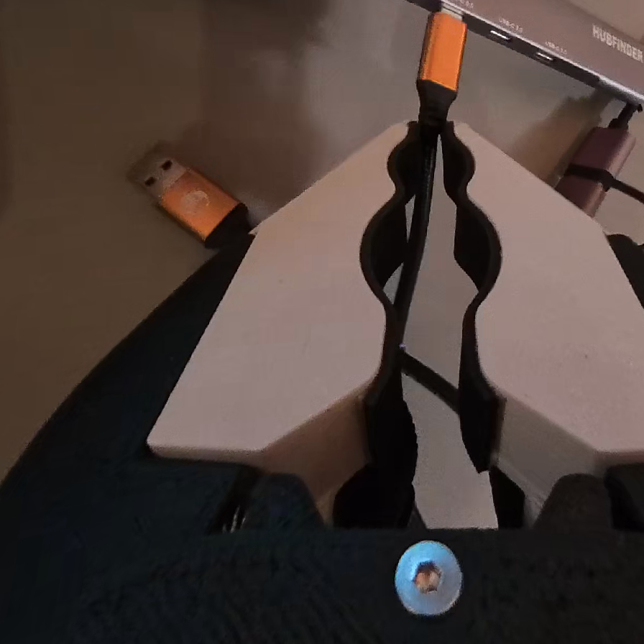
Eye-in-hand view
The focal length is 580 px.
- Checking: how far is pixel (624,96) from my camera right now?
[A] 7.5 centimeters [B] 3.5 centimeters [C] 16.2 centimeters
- [C] 16.2 centimeters
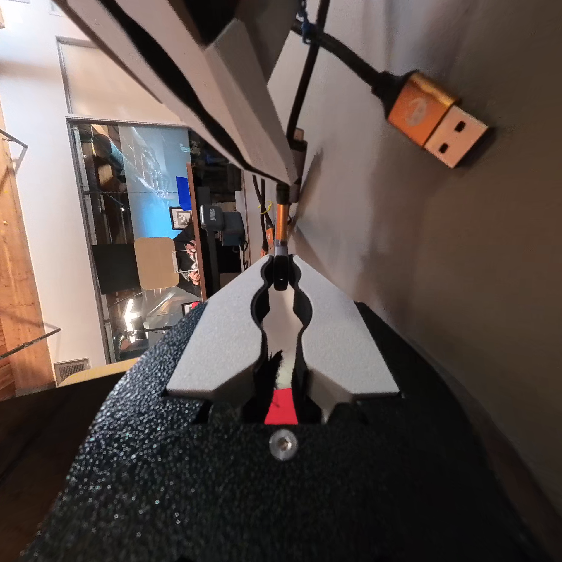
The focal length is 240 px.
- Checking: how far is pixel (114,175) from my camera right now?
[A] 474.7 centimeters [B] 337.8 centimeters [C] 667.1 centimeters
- [B] 337.8 centimeters
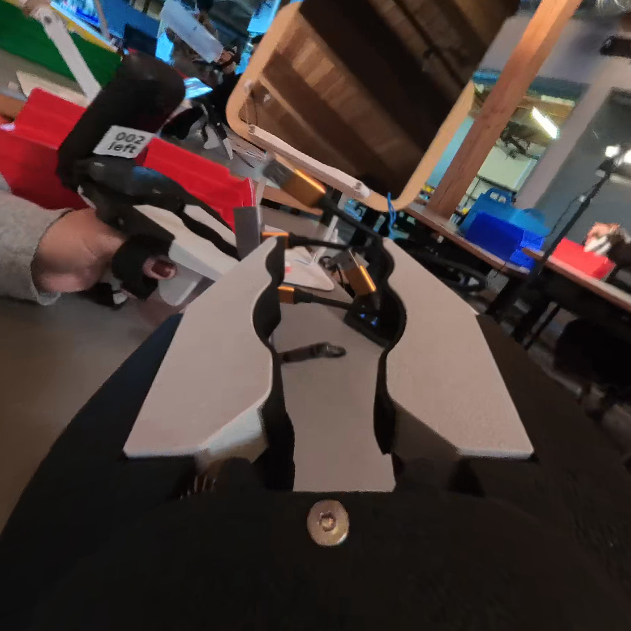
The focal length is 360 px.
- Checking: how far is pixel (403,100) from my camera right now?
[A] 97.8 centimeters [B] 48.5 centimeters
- [B] 48.5 centimeters
